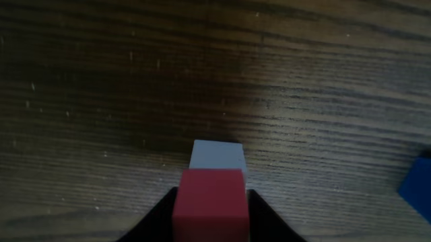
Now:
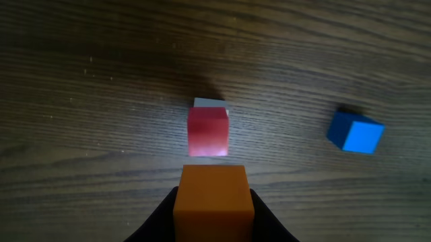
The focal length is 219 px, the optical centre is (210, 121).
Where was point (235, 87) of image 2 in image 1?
[257, 123]
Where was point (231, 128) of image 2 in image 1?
[250, 180]
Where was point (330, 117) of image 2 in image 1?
[407, 165]
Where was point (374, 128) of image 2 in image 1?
out of view
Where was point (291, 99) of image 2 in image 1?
[346, 140]
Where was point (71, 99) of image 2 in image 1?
[14, 142]
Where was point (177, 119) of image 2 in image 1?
[170, 169]
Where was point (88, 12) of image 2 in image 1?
[15, 13]
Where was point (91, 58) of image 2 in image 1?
[33, 86]
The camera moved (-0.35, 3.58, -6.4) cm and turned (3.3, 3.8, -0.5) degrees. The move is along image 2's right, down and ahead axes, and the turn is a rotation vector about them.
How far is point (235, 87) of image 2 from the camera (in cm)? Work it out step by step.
Match in image 1: (257, 123)
Lens distortion: small
Corrected for the turn = (257, 123) rotated by (-3.3, -3.8, 0.5) degrees = (242, 136)
Shift in y = 136 - 87 = 49 px
Pixels from centre = 136 - 121 = 15 px
Depth = (focal length · move down - pixels from centre · move ahead) / shift = (219 · 3.58 - 15 · (-6.4)) / 49 = (784.02 - (-96)) / 49 = 880.02 / 49 = 18.0 cm
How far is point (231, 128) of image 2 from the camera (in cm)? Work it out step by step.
Match in image 1: (250, 180)
Lens distortion: small
Corrected for the turn = (250, 180) rotated by (-3.3, -3.8, 0.5) degrees = (235, 193)
Shift in y = 193 - 128 = 65 px
Pixels from centre = 193 - 121 = 72 px
Depth = (focal length · move down - pixels from centre · move ahead) / shift = (219 · 3.58 - 72 · (-6.4)) / 65 = (784.02 - (-460.8)) / 65 = 1244.82 / 65 = 19.2 cm
